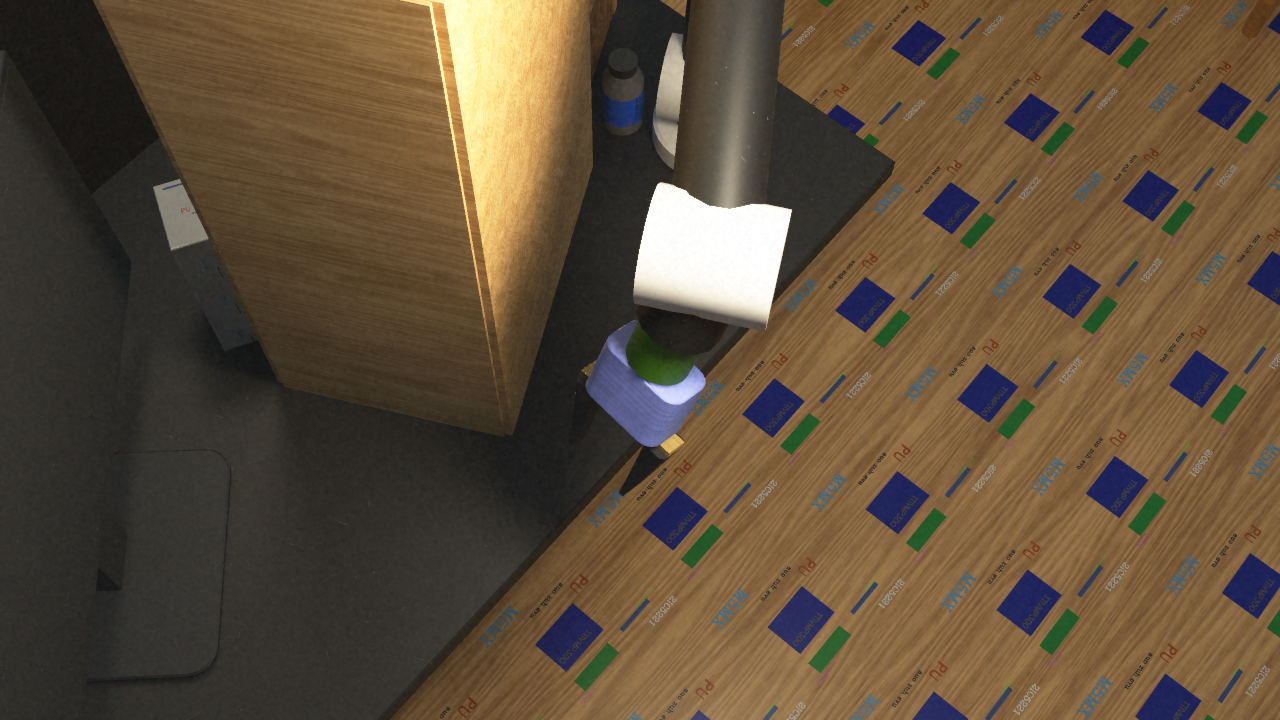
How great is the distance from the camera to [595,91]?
1.635 metres

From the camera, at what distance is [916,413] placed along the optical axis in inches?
84.15

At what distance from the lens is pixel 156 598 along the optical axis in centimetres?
137.4

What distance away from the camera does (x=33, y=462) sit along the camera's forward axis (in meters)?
1.143

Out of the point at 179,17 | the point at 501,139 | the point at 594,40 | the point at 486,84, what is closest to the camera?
the point at 179,17

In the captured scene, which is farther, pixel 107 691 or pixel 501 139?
pixel 107 691

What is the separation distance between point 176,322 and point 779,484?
0.904 meters

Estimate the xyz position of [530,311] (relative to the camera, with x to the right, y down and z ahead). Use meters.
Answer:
(-0.102, -0.045, 1.403)

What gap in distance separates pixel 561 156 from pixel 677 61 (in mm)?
186

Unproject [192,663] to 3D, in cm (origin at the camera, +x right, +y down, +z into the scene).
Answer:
(-40.2, 27.3, 134.9)

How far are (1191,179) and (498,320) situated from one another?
145.7 centimetres

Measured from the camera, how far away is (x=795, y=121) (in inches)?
63.86

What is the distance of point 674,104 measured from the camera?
1502mm

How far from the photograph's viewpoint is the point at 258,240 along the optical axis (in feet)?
3.932

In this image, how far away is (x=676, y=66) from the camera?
148.8 centimetres

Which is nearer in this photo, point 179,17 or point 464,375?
point 179,17

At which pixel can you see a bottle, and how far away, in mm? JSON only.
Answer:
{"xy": [622, 93], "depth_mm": 1544}

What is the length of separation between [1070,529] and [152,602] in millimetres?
1249
